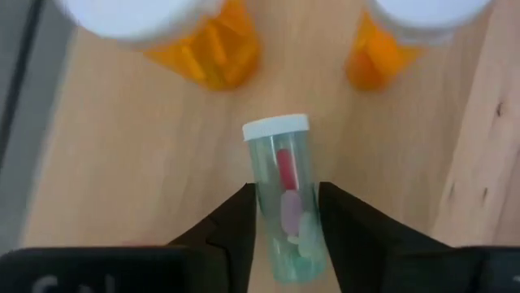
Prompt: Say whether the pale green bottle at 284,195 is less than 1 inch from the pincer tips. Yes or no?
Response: Yes.

